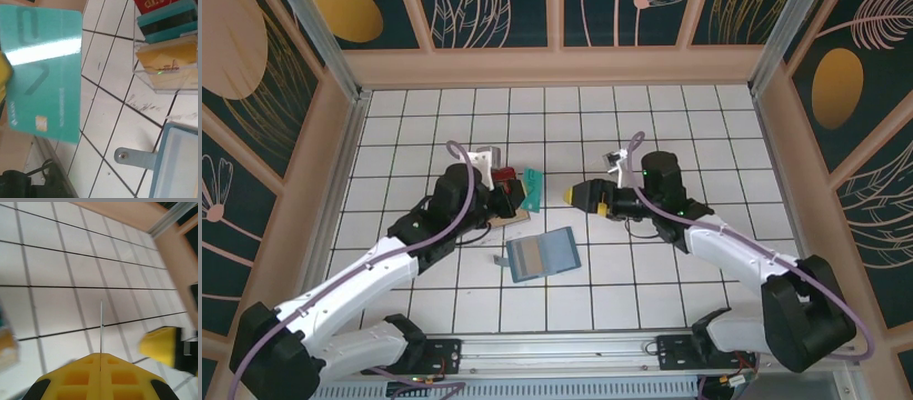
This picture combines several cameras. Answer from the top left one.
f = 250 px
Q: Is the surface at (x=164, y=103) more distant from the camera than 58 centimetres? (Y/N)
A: N
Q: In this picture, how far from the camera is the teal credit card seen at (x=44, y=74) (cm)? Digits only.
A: 15.4
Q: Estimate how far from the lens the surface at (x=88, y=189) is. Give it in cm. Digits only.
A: 44.3
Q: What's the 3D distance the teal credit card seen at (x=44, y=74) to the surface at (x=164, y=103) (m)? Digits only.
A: 0.210
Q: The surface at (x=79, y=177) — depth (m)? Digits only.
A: 0.482
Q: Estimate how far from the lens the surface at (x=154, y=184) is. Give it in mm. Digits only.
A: 306
